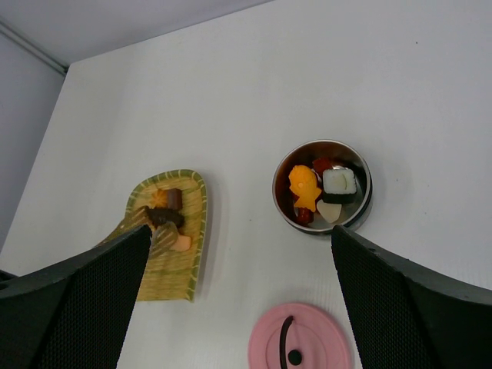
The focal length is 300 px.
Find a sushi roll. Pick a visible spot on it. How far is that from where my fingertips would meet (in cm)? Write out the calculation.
Where the fingertips would meet: at (238, 228), depth ≈ 14.9 cm
Sushi roll: at (339, 181), depth ≈ 38.3 cm
Ahead = object depth - fingertip depth = 38.3 - 14.9 = 23.4 cm
Right of the fingertips ≈ 12.3 cm
Down from the fingertips ≈ -2.8 cm
Straight-line distance = √(ahead² + right² + down²) = √(23.4² + 12.3² + (-2.8)²) = 26.6 cm
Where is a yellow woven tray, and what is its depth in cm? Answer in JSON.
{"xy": [170, 278], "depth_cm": 45.8}
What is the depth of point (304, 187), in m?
0.393
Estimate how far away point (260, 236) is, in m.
0.442
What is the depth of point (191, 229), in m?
0.481
